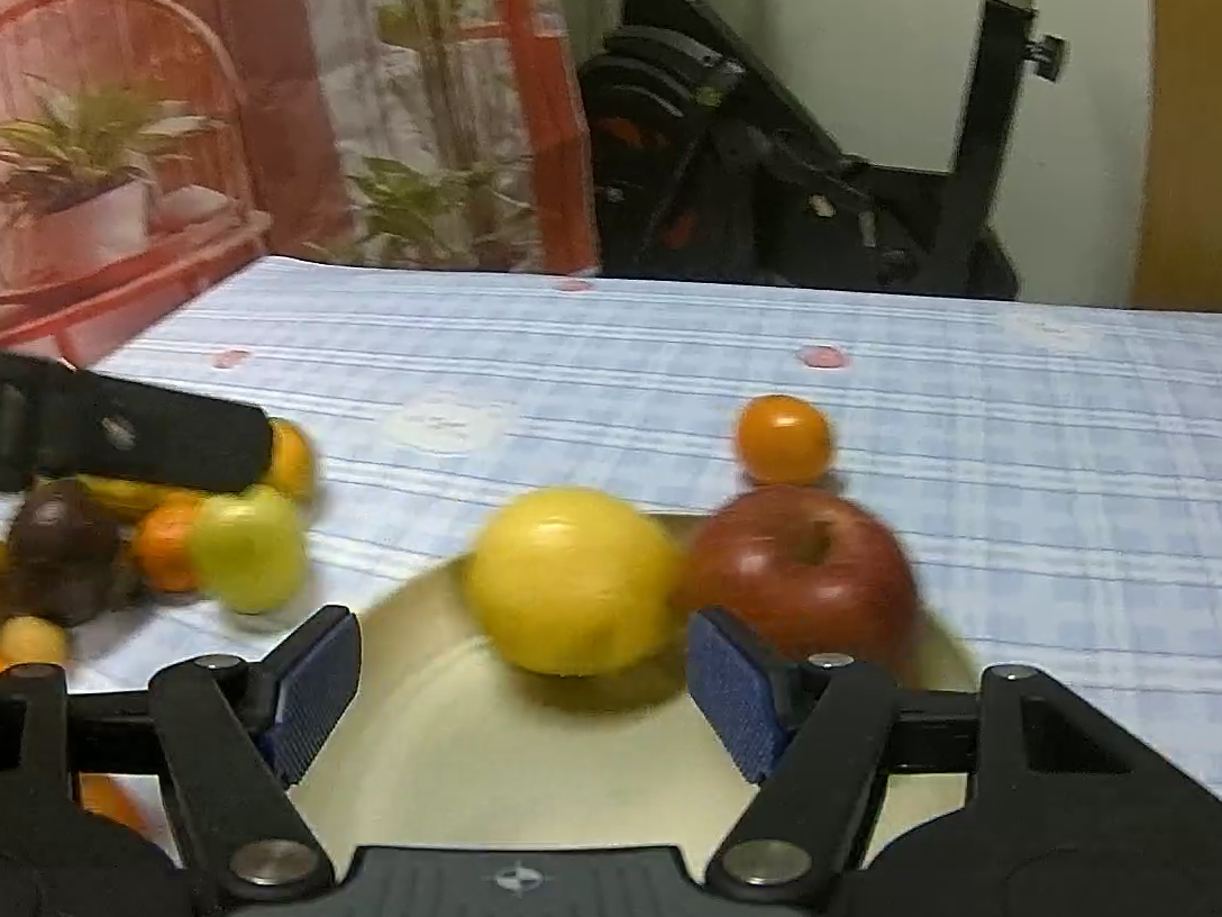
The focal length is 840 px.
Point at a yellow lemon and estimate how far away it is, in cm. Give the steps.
Location: (571, 596)
Edges: (569, 678), (575, 486)
Apparent size = √((575 − 569)² + (678 − 486)²) = 192 px
True size ≈ 5.4 cm
Distance = focal length × true size / apparent size = 840 × 5.4 / 192 = 23.6 cm
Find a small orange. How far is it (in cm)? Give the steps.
Location: (784, 441)
Edges: (733, 440), (832, 440)
Apparent size = 832 − 733 = 99 px
True size ≈ 3.7 cm
Distance = focal length × true size / apparent size = 840 × 3.7 / 99 = 31.4 cm
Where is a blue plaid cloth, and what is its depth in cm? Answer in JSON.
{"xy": [1087, 461], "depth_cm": 28.9}
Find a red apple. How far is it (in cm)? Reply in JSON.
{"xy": [806, 573], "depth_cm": 19.0}
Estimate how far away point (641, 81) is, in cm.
117.9
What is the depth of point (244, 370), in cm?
48.2
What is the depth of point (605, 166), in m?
1.32
